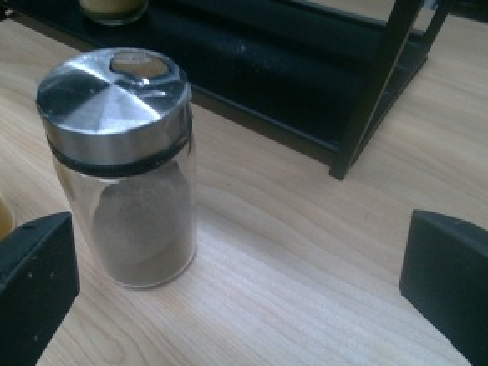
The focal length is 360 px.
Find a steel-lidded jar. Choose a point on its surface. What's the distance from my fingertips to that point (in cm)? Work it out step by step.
Where the fingertips would meet: at (232, 221), depth ≈ 11.2 cm
Steel-lidded jar: at (114, 96), depth ≈ 14.0 cm
Forward = object depth - fingertip depth = 14.0 - 11.2 = 2.8 cm
Right of the fingertips ≈ -4.3 cm
Down from the fingertips ≈ -4.7 cm
Straight-line distance = √(forward² + right² + down²) = √(2.8² + (-4.3)² + (-4.7)²) = 7.0 cm
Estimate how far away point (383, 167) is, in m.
0.27
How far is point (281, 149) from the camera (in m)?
0.28
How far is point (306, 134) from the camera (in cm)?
25.9
